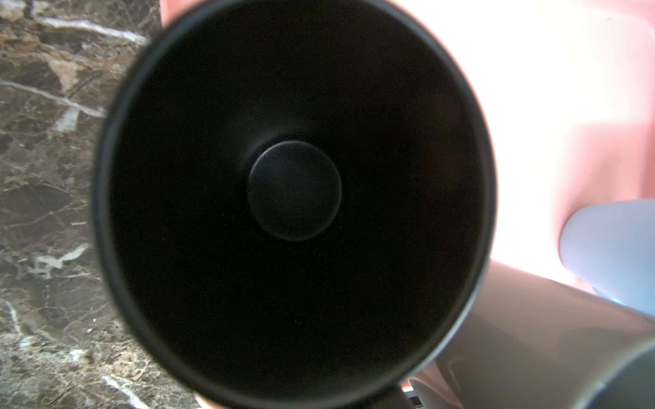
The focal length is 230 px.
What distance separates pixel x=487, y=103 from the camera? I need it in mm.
170 mm
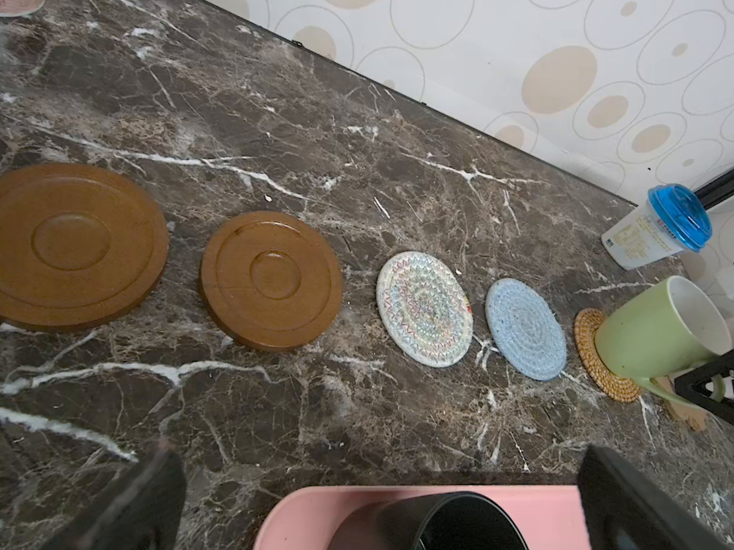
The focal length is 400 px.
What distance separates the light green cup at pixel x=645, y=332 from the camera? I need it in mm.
409 mm
